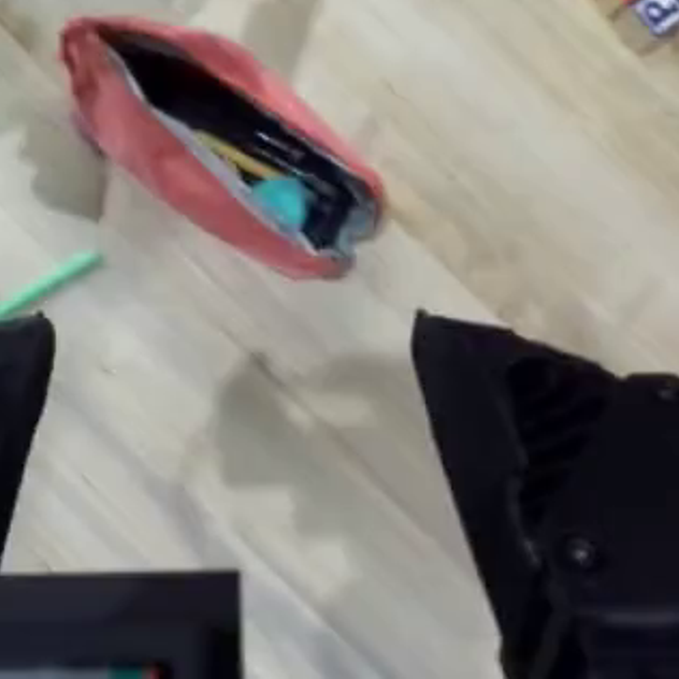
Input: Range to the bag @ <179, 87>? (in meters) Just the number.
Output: 0.506
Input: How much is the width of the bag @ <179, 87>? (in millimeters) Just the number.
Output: 97
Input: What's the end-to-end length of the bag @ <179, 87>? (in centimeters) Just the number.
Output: 21.6
